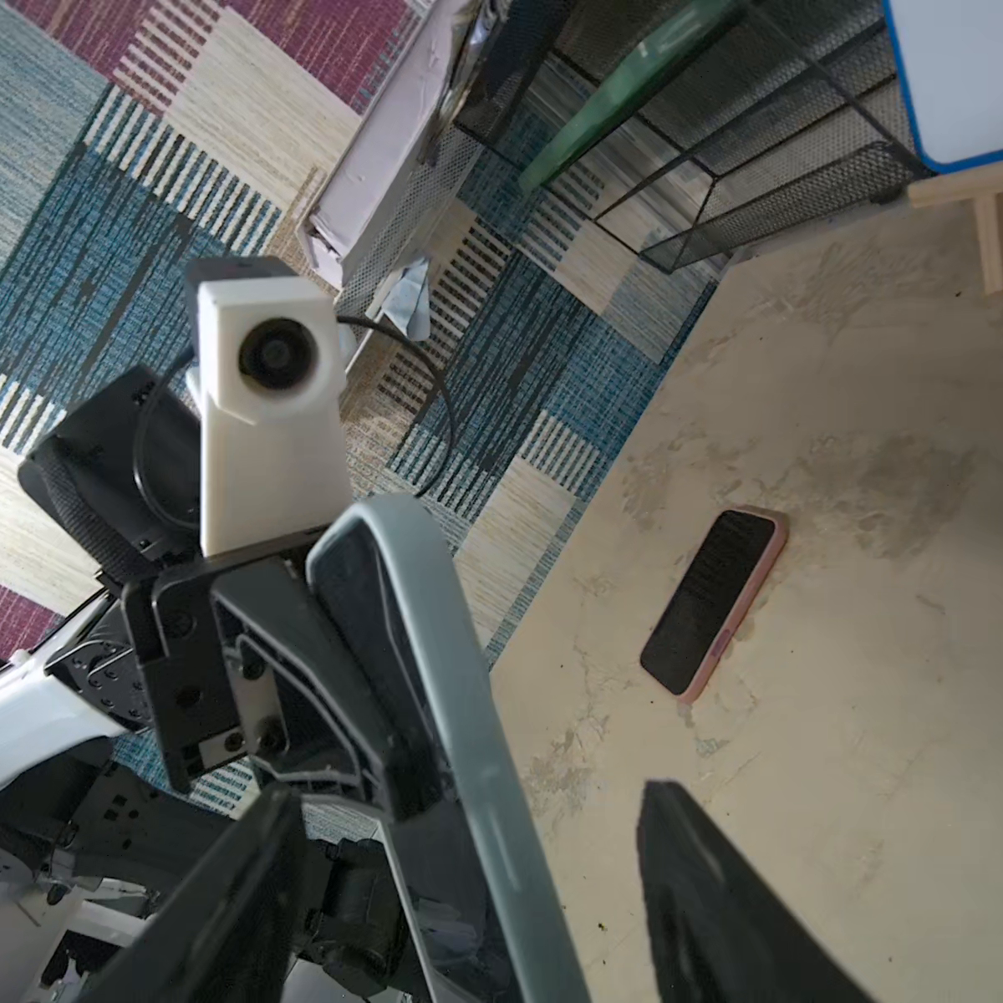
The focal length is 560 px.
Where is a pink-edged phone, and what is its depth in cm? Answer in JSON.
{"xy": [744, 541], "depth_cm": 45.5}
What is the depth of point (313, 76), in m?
0.661
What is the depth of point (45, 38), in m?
0.607
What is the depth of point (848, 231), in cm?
55.8
